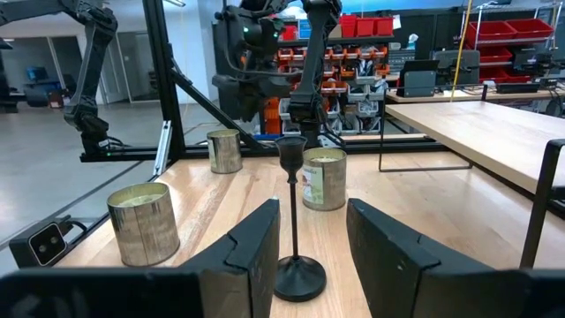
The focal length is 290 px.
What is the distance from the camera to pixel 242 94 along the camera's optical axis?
1.915 ft

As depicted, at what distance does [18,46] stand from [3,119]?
1.580 m

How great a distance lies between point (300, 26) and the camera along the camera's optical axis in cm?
224.0

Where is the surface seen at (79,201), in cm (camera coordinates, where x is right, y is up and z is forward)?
(-168.2, -33.7, 232.5)

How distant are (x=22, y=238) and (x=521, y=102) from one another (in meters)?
2.823

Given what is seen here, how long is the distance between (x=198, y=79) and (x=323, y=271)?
16.295 ft

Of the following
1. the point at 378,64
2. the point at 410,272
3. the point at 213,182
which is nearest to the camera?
the point at 410,272

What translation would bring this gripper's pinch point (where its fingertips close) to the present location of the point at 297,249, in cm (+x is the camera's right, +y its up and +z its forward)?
(0.4, -8.1, 21.2)

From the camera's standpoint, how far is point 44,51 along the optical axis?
4594mm

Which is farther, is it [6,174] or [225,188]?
[6,174]

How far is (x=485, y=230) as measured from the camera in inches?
16.01

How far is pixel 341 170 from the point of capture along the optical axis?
1.540 feet

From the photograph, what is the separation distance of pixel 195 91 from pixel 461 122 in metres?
0.580

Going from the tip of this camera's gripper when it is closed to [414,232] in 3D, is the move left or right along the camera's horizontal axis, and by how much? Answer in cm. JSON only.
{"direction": "right", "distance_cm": 2.4}

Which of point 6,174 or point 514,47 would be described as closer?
point 6,174

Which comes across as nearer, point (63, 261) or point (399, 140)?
point (63, 261)

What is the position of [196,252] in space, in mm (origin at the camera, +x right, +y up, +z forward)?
(-120, -125, 389)

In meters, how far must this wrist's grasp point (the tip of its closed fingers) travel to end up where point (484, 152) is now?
0.262

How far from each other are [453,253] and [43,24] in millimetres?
6158

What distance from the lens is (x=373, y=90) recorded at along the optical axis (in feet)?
7.392

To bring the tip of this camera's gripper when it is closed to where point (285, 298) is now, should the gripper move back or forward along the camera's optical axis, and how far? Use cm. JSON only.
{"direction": "forward", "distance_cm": 19.5}

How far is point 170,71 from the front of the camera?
2.291 ft

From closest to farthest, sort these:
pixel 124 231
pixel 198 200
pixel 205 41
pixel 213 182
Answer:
pixel 124 231 < pixel 198 200 < pixel 213 182 < pixel 205 41

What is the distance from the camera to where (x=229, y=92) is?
1.865 feet

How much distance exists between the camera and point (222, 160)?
26.27 inches

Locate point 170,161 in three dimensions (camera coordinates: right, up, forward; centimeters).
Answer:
(-30.2, -0.1, 75.7)

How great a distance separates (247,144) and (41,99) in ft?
18.493
